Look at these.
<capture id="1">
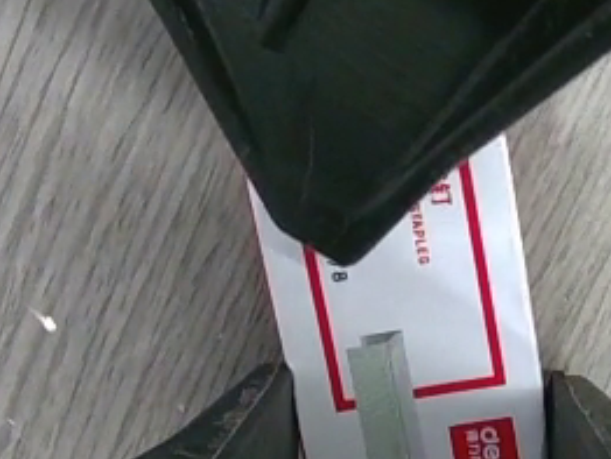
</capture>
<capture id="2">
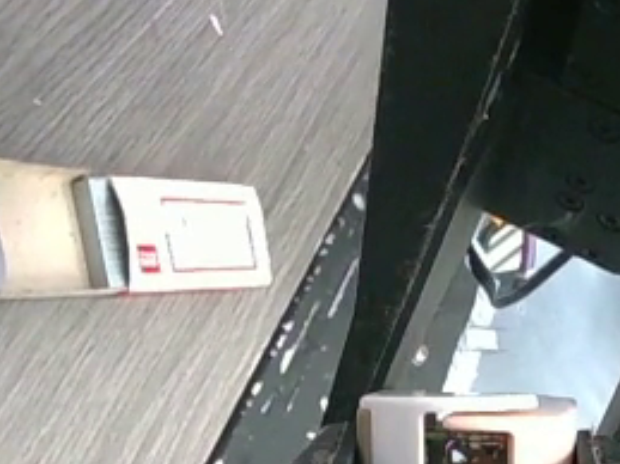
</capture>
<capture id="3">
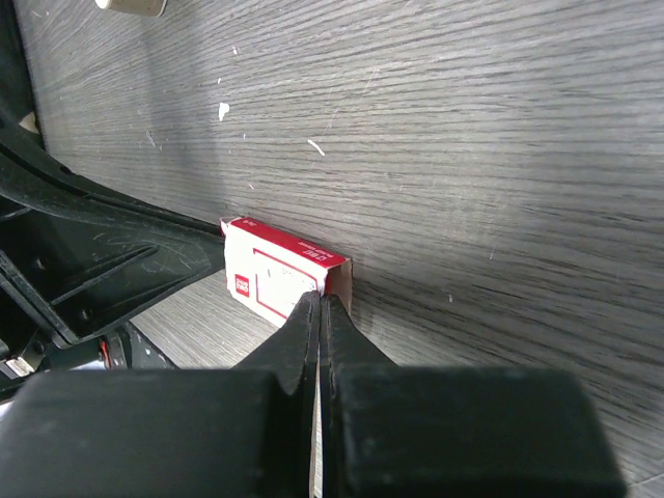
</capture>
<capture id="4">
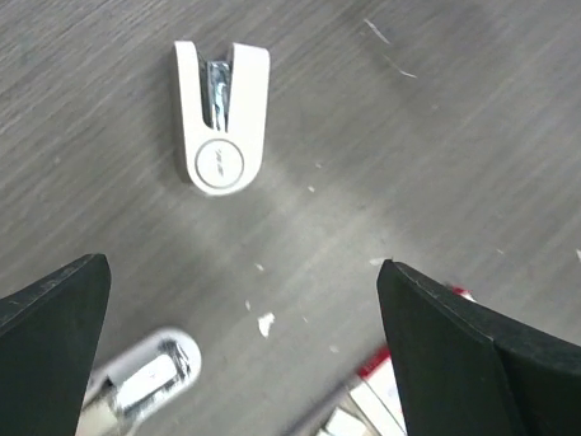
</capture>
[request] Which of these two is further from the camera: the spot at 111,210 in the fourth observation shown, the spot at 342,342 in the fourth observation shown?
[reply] spot at 342,342 in the fourth observation shown
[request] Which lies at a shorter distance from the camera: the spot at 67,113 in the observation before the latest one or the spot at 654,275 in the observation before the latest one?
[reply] spot at 654,275 in the observation before the latest one
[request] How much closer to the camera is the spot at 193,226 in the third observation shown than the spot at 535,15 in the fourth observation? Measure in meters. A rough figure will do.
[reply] 0.08
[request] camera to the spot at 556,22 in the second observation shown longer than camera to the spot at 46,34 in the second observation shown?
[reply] no
